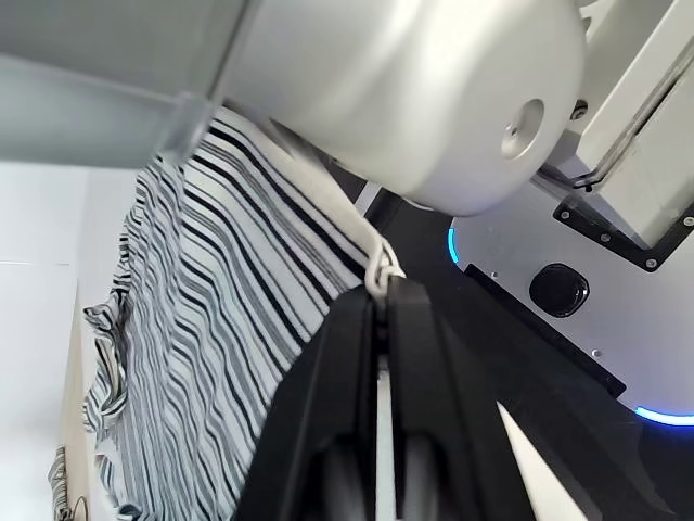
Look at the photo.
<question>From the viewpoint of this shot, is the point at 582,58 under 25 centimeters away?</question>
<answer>Yep.</answer>
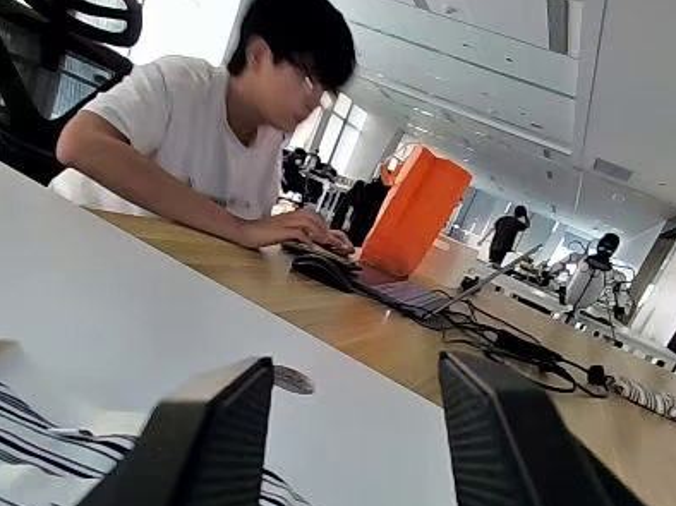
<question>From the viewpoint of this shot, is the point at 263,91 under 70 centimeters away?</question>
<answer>Nope.</answer>
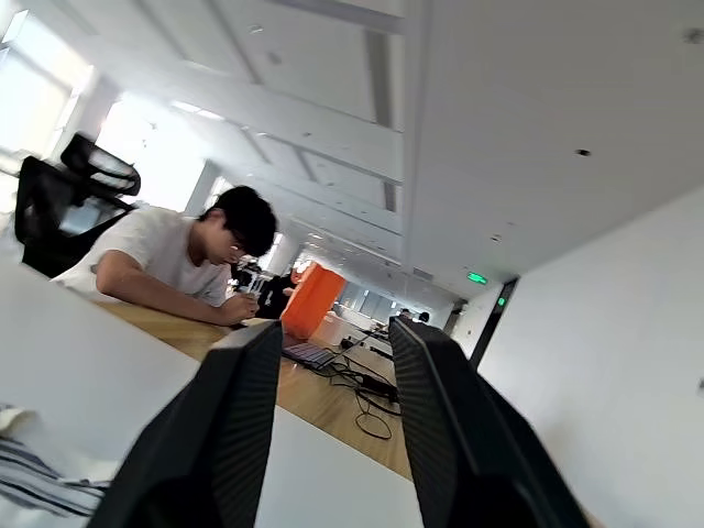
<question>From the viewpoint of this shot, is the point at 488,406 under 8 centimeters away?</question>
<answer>Yep.</answer>
